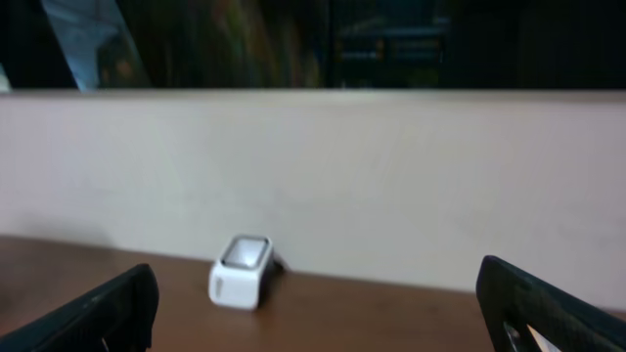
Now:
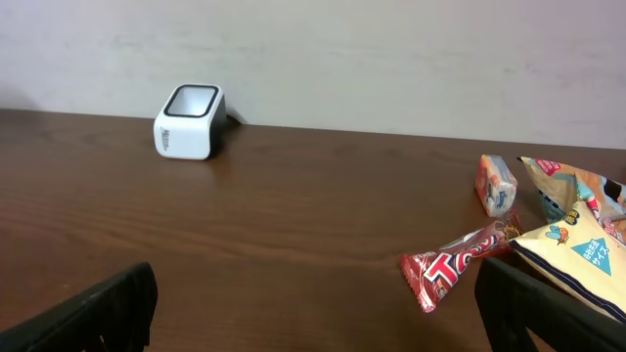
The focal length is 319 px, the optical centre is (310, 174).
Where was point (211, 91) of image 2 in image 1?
[263, 243]
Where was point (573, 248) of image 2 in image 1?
out of view
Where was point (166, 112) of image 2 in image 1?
[223, 262]
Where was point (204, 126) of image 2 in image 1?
[255, 277]
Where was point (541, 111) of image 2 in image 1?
[583, 269]
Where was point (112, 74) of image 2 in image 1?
[180, 221]
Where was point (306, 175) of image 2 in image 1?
[347, 332]
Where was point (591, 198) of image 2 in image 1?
out of view
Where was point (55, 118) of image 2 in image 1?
[125, 257]
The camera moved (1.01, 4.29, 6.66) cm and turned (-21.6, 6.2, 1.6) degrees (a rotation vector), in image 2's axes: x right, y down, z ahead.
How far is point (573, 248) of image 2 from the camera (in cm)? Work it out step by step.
In image 1: out of view, so can't triangulate
Depth ≈ 28.5 cm
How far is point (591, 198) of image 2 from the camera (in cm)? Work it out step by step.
In image 1: out of view, so can't triangulate
Depth ≈ 33.1 cm
